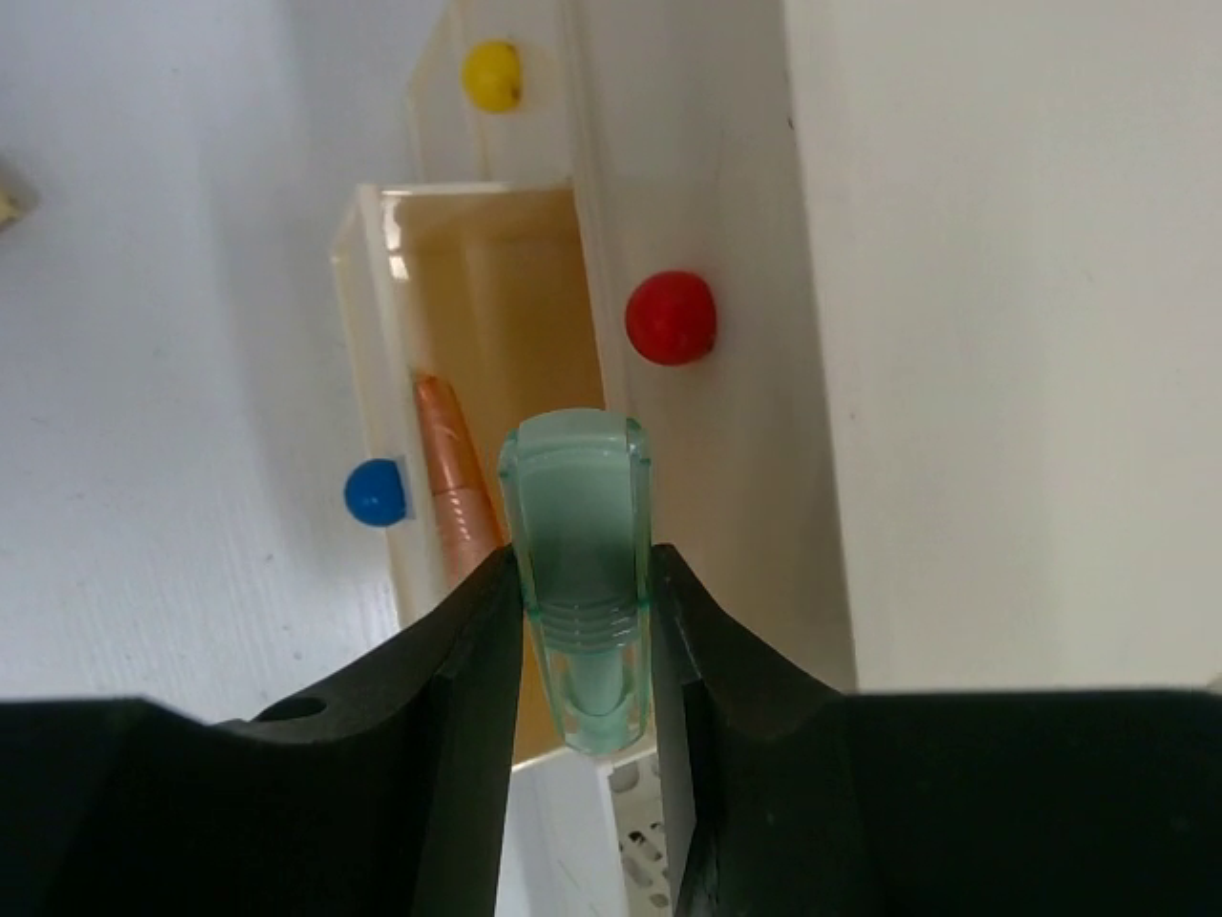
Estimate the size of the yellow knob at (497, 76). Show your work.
Actual span ≈ 1.6 cm
Endpoints: (463, 76), (520, 76)
Span in the image = 520 - 463 = 57 px
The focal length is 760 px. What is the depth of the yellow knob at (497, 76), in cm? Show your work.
Distance = focal length × actual span / span in the image = 760 × 1.6 / 57 = 21.3 cm
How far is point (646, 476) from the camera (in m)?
0.14
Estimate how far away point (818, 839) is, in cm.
3.6
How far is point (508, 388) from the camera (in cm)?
22.8
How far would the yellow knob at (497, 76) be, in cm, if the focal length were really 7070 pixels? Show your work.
Distance = focal length × actual span / span in the image = 7070 × 1.6 / 57 = 198.5 cm
